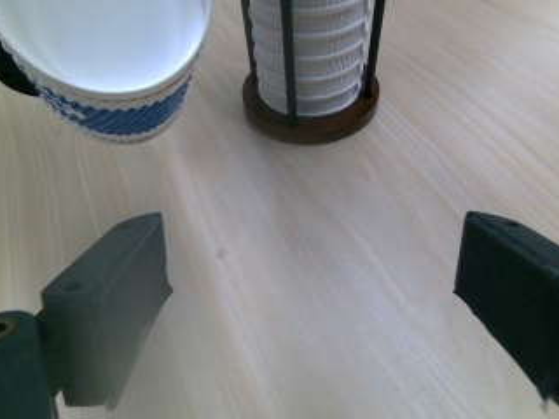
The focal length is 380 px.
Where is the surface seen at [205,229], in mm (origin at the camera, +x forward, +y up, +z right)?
(242, -13, -47)

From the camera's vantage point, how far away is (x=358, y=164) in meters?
0.264

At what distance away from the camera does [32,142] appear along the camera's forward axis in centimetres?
30.3

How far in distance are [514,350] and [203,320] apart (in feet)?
0.525

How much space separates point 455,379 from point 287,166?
6.36 inches

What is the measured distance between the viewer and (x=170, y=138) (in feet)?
0.962

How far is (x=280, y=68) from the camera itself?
0.251 meters

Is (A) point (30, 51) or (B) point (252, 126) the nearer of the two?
(A) point (30, 51)

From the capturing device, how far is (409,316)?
0.660 ft

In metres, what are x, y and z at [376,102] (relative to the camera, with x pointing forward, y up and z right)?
(0.284, 0.080, 0.072)

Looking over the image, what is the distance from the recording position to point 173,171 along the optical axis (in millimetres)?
273

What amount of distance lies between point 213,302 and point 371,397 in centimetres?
9.4

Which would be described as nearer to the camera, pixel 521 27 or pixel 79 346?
pixel 79 346

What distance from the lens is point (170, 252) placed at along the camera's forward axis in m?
0.234

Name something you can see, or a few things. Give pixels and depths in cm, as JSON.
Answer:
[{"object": "round wooden holder", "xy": [310, 123], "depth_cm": 27.2}]

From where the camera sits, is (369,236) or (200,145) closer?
(369,236)

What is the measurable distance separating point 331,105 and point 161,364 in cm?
19.7

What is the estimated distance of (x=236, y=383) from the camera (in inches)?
7.39
